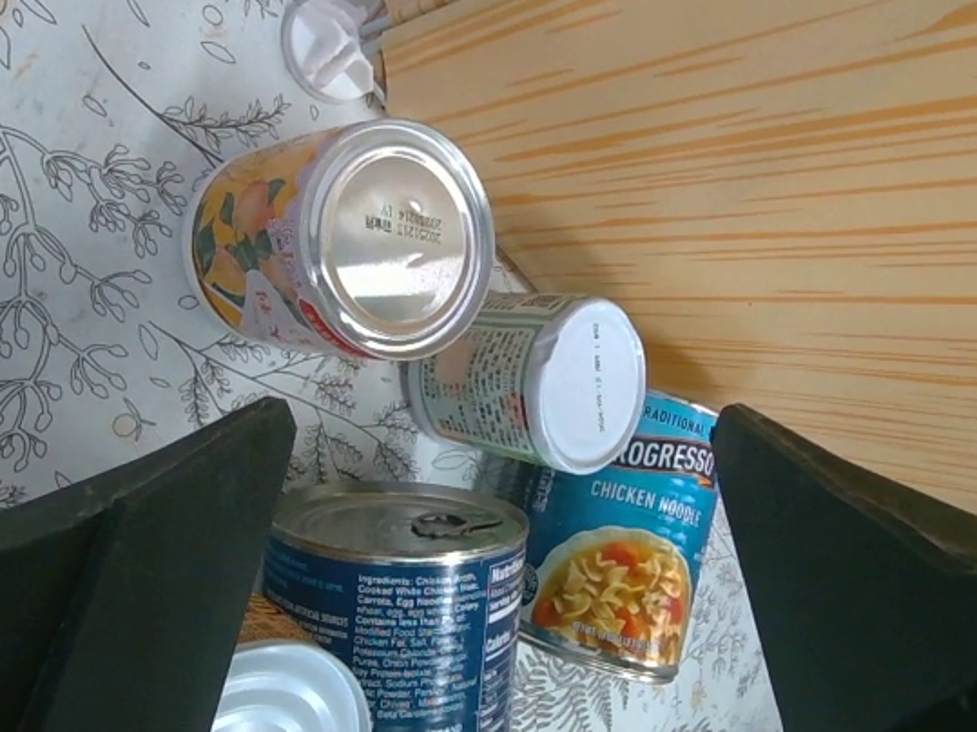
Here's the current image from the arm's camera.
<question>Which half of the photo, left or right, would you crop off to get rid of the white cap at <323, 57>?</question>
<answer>left</answer>
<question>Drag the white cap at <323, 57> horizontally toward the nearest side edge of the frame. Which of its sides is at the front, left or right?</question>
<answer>left</answer>
